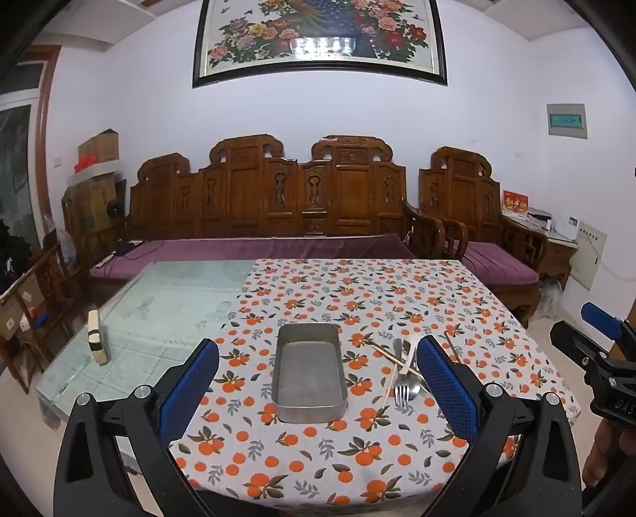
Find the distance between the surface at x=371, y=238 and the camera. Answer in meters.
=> Roughly 1.475 meters from the viewpoint.
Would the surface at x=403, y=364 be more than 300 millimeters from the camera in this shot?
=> Yes
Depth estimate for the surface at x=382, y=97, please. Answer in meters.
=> Approximately 1.280 meters.
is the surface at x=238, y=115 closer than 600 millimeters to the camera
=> No
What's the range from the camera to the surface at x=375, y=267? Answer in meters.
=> The camera is 0.881 meters from the surface at x=375, y=267.
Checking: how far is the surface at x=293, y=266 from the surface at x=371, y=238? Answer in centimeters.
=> Straight line: 74.8 centimeters.
